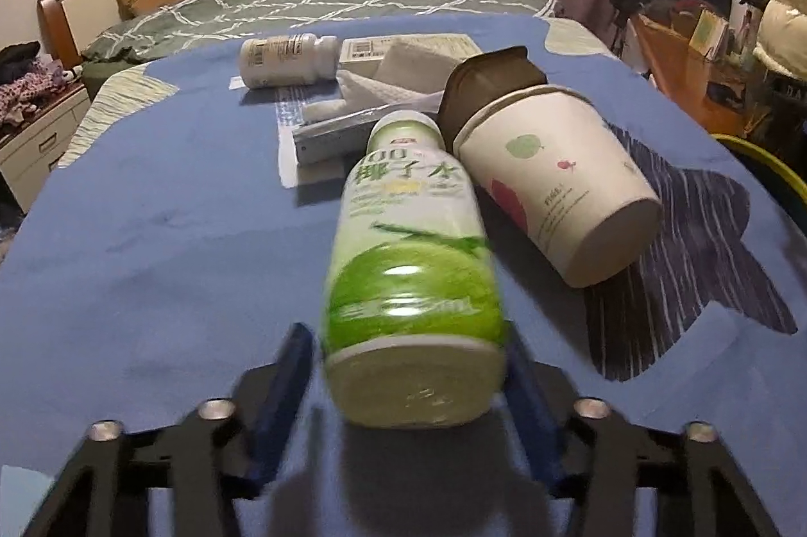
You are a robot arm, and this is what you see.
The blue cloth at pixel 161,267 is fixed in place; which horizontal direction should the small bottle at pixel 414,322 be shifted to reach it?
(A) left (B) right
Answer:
A
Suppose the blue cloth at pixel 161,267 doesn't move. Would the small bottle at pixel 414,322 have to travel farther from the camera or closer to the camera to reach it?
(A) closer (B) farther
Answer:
B
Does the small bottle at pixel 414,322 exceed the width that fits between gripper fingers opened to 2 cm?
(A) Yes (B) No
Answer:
A
